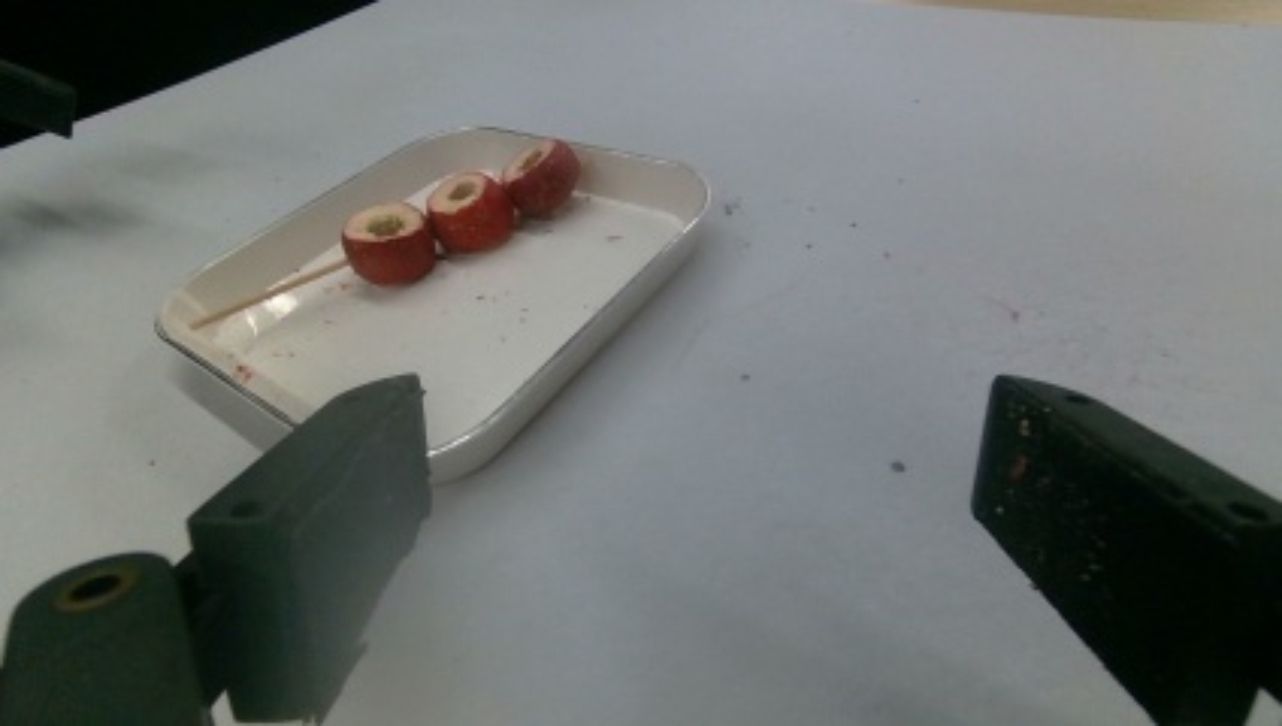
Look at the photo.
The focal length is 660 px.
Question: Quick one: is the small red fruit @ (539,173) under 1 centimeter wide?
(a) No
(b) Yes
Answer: a

